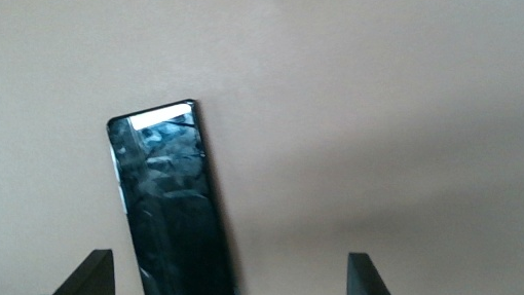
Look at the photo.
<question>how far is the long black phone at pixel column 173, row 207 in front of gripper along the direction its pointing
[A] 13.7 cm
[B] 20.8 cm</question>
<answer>A</answer>
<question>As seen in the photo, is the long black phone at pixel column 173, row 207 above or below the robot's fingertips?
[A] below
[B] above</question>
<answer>B</answer>
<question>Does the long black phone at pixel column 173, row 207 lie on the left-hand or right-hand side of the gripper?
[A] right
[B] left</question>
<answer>B</answer>
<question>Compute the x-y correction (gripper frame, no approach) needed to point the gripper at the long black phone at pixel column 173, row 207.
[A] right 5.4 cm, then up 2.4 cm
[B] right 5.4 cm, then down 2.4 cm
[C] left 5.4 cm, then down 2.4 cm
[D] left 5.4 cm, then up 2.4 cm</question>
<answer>C</answer>
